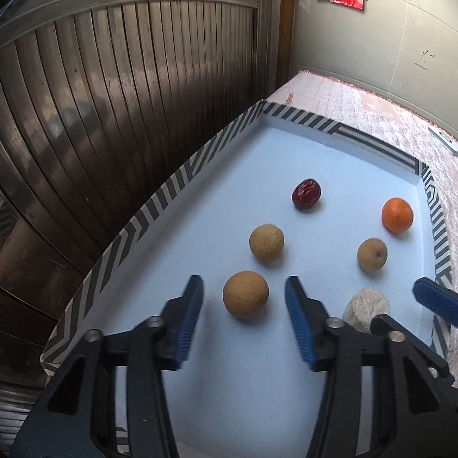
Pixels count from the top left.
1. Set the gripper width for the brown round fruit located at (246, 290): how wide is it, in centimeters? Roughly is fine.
Looks like 3 centimeters.
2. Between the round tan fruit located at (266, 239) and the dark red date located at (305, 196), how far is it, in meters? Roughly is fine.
They're about 0.06 meters apart.
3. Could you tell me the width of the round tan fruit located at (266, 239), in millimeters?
About 23 millimeters across.
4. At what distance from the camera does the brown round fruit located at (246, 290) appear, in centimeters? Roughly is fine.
11 centimeters from the camera.
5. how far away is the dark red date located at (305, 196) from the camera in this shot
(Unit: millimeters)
Around 165 millimeters.
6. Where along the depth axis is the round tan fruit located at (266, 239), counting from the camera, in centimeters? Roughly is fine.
It's roughly 13 centimeters from the lens.
